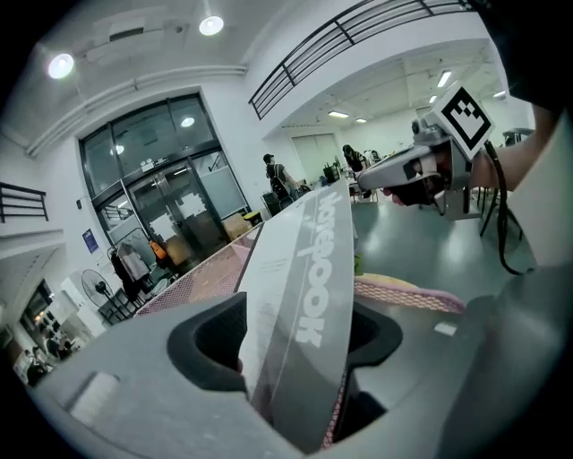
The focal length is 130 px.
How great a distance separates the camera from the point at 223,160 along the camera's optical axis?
3.25 meters

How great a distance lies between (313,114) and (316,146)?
1922mm

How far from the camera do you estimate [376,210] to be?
2.19m

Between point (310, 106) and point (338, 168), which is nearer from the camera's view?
point (310, 106)

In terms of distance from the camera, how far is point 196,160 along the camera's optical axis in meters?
2.82

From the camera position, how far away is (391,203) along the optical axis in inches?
84.44

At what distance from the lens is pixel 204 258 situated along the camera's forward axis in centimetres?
305.2

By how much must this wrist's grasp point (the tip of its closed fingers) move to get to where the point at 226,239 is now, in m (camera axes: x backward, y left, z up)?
(-3.294, 1.559, -0.261)

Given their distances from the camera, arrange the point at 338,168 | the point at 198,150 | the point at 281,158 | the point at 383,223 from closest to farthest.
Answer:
the point at 383,223 → the point at 198,150 → the point at 281,158 → the point at 338,168

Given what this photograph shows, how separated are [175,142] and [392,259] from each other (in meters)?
4.68

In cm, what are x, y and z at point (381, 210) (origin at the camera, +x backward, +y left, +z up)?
(-212.0, -173.1, 31.9)

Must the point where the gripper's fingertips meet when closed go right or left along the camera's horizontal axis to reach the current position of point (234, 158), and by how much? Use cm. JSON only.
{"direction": "left", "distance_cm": 132.8}

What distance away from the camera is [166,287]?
7.001 feet

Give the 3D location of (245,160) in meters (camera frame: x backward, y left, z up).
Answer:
(-3.325, 1.064, 1.798)

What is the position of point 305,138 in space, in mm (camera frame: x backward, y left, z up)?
(-4586, -773, 3424)

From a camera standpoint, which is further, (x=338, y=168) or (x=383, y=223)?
(x=338, y=168)

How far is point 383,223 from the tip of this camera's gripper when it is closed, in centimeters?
223.0

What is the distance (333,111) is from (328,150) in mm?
2679

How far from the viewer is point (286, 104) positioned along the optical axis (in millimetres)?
2423

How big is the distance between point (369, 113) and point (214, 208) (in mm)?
6524

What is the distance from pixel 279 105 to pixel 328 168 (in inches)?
120.62

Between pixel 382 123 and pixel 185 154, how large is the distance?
766.7 centimetres

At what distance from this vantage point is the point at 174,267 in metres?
2.59

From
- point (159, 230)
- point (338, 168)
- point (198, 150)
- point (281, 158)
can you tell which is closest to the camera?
point (159, 230)

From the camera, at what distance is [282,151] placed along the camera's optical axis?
4.01 metres

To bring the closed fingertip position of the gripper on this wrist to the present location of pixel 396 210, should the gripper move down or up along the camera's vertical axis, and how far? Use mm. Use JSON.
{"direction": "up", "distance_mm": 358}

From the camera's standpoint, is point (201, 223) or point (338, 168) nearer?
point (201, 223)
